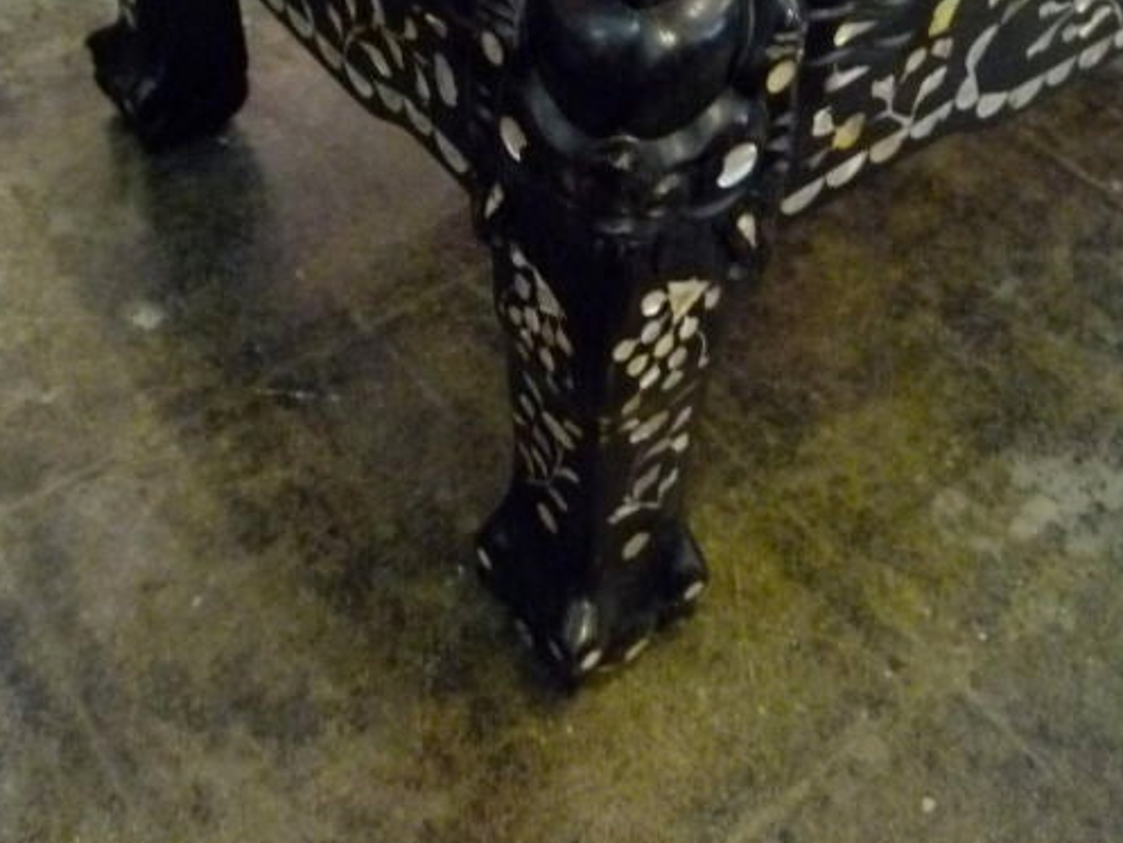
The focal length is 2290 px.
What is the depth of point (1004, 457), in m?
1.42
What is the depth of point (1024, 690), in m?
1.29
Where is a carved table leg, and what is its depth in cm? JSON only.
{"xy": [620, 285], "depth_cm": 103.4}
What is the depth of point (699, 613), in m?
1.32
